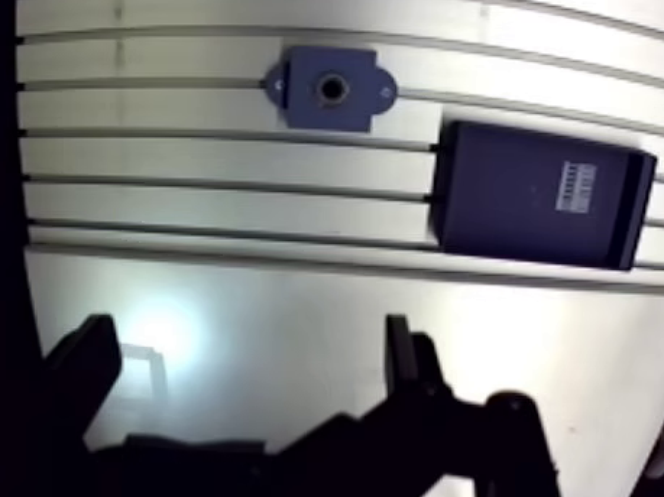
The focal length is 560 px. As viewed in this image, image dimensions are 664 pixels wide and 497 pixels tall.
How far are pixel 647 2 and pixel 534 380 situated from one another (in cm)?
43.1

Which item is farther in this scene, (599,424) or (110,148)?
(599,424)

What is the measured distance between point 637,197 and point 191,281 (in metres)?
0.460

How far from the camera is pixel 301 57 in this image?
46.4 centimetres

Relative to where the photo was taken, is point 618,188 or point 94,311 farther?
point 94,311

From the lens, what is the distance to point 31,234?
1.833 ft

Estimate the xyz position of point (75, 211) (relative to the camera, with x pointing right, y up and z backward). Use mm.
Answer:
(-273, 41, -547)

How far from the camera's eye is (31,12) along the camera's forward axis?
47.1 cm

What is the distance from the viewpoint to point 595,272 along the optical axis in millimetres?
549

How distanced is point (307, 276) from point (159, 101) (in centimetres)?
22.7

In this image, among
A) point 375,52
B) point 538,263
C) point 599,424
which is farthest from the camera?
point 599,424

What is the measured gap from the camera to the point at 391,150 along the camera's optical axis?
0.516 m

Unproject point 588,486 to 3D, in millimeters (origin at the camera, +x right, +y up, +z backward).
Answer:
(348, -323, -646)

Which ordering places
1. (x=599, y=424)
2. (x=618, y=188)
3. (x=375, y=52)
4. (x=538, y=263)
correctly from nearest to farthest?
(x=375, y=52) < (x=618, y=188) < (x=538, y=263) < (x=599, y=424)

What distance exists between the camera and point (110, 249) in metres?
0.560

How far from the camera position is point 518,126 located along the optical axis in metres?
0.502

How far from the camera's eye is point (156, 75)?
49.6cm

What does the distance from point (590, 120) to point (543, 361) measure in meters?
0.269

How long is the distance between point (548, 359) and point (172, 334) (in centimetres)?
41.6

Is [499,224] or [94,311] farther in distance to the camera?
[94,311]

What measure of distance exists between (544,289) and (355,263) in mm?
201

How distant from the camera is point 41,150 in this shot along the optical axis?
1.723ft

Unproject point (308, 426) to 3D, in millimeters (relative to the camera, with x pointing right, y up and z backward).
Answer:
(-27, -206, -618)
